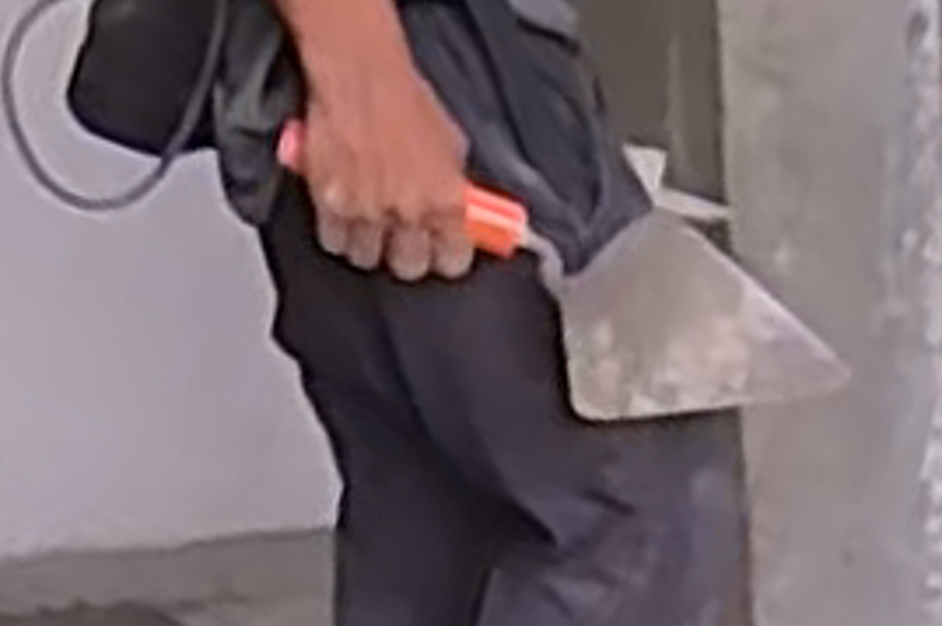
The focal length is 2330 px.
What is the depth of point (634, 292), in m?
1.220
